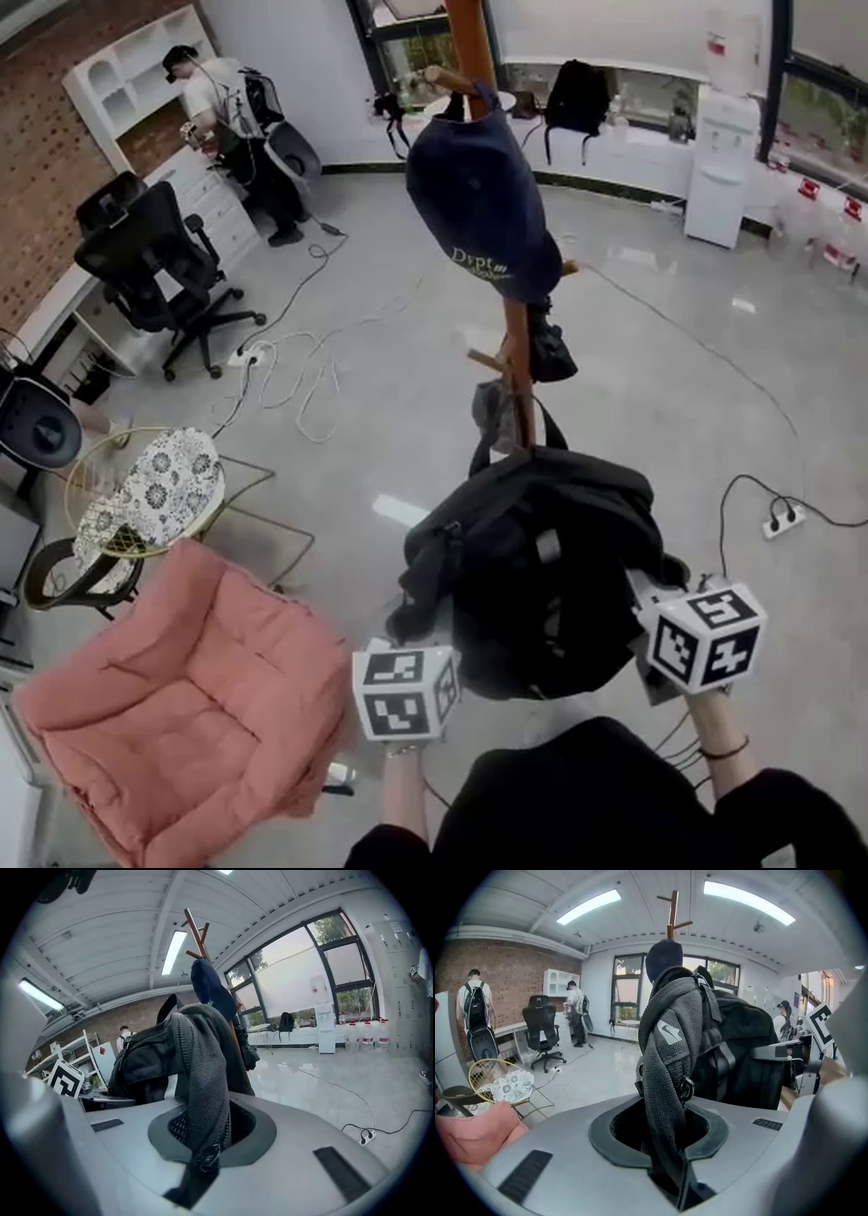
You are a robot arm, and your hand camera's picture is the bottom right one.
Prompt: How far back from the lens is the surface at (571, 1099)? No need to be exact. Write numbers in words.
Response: Ninety-one centimetres.

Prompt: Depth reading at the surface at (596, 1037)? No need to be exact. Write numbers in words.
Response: Two hundred ninety-five centimetres.

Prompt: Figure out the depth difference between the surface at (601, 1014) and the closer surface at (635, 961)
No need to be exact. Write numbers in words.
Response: Forty-six centimetres.

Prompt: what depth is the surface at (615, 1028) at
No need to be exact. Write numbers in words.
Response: Two hundred eighty-two centimetres.

